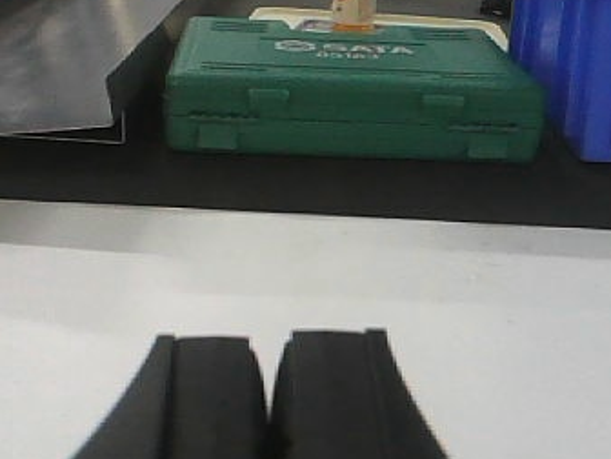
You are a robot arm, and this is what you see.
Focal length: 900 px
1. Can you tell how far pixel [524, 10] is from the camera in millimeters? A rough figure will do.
Looks like 982 mm.
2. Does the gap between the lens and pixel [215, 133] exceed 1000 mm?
nope
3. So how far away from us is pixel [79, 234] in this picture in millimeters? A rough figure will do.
I'd estimate 729 mm.
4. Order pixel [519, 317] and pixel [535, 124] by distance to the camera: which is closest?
Pixel [519, 317], by the look of it.
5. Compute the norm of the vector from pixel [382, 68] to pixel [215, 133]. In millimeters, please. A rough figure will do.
The distance is about 170 mm.
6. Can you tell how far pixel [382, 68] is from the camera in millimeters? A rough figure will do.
Looks like 835 mm.
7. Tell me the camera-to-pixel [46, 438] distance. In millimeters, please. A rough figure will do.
Approximately 487 mm.
